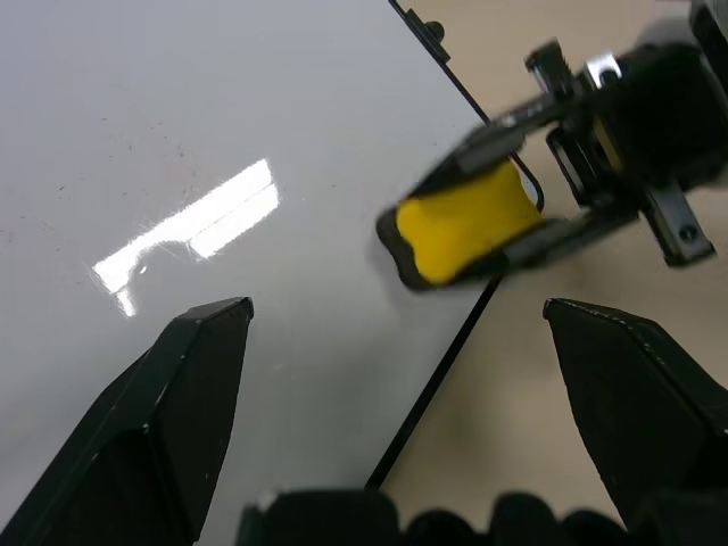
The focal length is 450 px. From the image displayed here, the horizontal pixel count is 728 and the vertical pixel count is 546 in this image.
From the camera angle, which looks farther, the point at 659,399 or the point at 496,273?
the point at 496,273

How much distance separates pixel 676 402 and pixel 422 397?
128mm

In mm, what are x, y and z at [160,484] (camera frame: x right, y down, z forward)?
(-28, 29, 62)

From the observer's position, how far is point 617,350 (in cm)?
7.7

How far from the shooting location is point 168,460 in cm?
6.2

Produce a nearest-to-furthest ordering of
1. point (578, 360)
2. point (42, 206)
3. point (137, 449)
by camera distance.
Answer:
point (137, 449), point (578, 360), point (42, 206)

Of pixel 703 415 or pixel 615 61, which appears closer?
pixel 703 415

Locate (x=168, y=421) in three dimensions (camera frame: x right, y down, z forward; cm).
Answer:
(-2.7, 2.0, 6.2)

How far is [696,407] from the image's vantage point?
61mm

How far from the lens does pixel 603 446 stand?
0.081 metres

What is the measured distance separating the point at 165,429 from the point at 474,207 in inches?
5.48

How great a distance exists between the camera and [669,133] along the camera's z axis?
13.2 centimetres

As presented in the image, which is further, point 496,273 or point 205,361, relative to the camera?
point 496,273

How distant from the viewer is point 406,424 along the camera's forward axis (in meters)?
0.180

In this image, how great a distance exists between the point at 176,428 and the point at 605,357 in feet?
0.240

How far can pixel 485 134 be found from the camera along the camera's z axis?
0.157m

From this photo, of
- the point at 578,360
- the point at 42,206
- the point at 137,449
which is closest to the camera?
the point at 137,449

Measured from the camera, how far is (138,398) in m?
0.062

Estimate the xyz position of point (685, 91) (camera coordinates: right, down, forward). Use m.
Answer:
(0.094, -0.054, 0.129)

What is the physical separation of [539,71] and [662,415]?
0.148 metres

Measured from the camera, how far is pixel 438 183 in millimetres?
164

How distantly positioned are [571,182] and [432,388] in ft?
0.329

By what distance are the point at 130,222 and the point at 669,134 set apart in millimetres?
168
